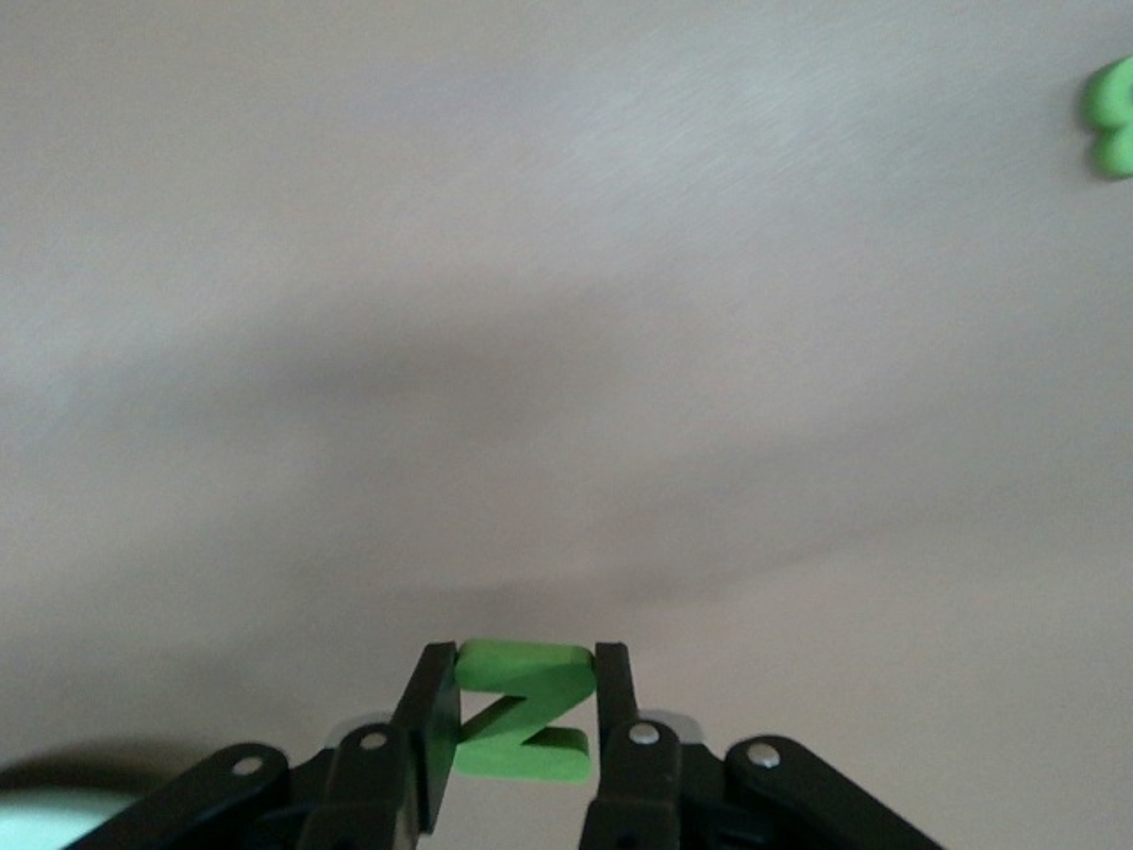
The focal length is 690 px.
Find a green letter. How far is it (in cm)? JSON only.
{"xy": [516, 712], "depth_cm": 14.5}
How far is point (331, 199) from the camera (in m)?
0.19
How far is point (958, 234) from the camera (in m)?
0.20
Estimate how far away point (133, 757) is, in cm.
23.3
